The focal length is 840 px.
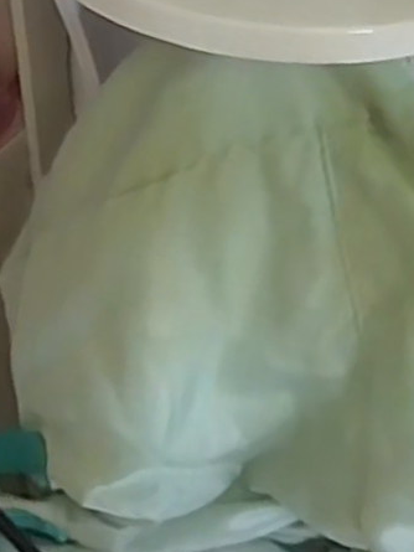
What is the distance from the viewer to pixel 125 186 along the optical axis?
0.434m

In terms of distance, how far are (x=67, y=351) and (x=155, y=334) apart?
0.176ft

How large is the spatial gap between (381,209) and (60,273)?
0.182 metres

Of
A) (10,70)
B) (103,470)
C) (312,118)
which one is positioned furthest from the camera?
(10,70)

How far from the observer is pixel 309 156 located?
41.9 centimetres

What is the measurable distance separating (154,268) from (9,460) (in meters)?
0.291

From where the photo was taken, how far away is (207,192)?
429mm

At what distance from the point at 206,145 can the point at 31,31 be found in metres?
0.269

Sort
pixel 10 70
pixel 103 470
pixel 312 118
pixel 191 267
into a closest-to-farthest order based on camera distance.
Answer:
1. pixel 312 118
2. pixel 191 267
3. pixel 103 470
4. pixel 10 70

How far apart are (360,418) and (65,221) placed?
21.8 centimetres

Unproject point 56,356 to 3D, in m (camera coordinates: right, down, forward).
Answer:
(-0.088, 0.046, 0.506)

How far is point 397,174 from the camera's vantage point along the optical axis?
1.335 ft

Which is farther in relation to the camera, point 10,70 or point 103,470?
point 10,70

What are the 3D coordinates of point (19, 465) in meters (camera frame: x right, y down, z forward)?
(-0.143, 0.143, 0.673)

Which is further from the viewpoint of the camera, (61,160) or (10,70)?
(10,70)

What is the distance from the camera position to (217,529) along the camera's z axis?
2.052 ft

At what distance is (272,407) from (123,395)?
117 mm

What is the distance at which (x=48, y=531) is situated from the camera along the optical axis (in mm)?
595

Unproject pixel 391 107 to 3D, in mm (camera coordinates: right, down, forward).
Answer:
(86, -78, 379)

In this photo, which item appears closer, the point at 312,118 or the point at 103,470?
the point at 312,118

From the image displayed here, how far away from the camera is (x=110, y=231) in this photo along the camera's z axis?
17.48 inches

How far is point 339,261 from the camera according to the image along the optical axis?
0.457 m

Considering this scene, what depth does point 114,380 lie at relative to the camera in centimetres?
49.6
